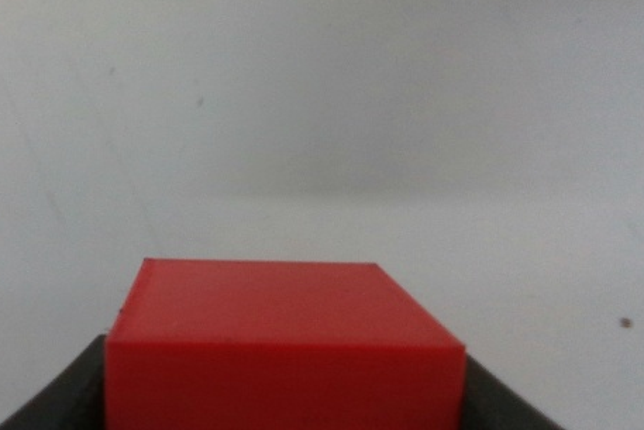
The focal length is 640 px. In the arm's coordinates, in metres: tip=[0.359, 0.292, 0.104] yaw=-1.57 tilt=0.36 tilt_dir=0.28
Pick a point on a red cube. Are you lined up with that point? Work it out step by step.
Red cube: at (283, 368)
Spot straight below the gripper: (265, 390)
Error right in the picture ≈ 0.003 m
Error up in the picture ≈ 0.009 m
Picture right, in the arm's axes = (cos(yaw), sin(yaw)) = (cos(-1.57), sin(-1.57)) = (0.001, -1.000)
Picture up, in the arm's axes = (-sin(yaw), cos(yaw)) = (1.000, 0.001)
Move = error right × picture right + error up × picture up = 0.003 × (0.001, -1.000) + 0.009 × (1.000, 0.001) = (0.009, -0.003) m
New position = tip + move = (0.359, 0.292) + (0.009, -0.003) = (0.368, 0.289) m
Distance to move = √(0.009² + (-0.003)²) = 0.009 m
Lined up (within 0.02 m)? 0.009 < 0.02, so yes
